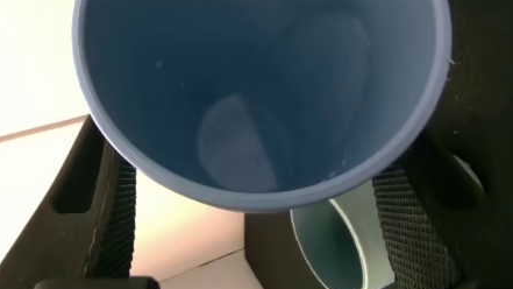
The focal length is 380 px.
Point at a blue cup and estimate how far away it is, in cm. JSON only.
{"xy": [263, 20], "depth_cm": 12.3}
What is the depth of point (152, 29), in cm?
10.5
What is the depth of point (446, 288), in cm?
7.3
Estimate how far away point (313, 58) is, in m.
0.125
